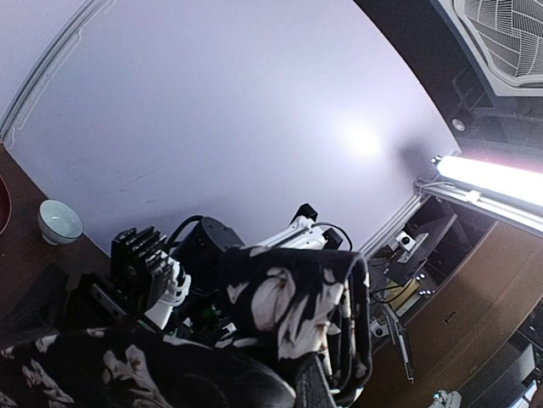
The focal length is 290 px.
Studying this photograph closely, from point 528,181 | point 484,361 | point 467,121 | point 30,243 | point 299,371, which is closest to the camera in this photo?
point 299,371

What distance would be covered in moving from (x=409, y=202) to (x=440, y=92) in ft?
4.618

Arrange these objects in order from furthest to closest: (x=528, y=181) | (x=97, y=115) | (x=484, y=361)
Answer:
(x=484, y=361) → (x=97, y=115) → (x=528, y=181)

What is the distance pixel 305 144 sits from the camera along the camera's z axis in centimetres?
70.3

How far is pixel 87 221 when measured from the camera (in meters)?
0.649

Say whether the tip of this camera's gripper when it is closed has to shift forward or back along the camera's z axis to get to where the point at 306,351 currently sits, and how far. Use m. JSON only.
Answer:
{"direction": "back", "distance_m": 0.017}

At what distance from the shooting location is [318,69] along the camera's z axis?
659 mm

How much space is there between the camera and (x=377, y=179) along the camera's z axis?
755 millimetres

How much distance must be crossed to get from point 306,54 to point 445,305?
85.28 inches

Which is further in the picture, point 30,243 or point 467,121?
point 467,121

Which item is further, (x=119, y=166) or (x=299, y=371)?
(x=119, y=166)

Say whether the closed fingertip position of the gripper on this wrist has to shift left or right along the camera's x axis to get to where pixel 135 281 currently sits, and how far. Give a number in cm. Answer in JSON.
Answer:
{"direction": "left", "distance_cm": 9.1}

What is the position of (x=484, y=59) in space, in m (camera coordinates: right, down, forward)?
(1.017, -0.759, 1.028)

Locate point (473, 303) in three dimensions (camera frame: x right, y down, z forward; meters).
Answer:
(1.579, 0.738, 1.873)

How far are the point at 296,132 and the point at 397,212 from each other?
1.243 feet

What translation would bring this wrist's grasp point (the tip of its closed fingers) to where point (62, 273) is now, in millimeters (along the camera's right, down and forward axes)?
(-164, -6, 75)

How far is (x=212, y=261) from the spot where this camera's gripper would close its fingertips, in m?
0.166

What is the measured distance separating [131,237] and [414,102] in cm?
80.5

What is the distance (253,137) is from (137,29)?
0.419 metres

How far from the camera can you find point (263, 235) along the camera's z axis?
2.443ft

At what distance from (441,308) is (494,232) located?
0.818m

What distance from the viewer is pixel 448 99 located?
64.64 inches

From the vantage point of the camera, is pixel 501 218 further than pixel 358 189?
No

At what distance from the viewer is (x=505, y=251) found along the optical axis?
6.266ft

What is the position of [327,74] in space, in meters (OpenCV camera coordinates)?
(0.123, -0.351, 0.665)

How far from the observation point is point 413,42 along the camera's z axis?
1553 millimetres

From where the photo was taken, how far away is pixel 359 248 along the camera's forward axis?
80.4cm
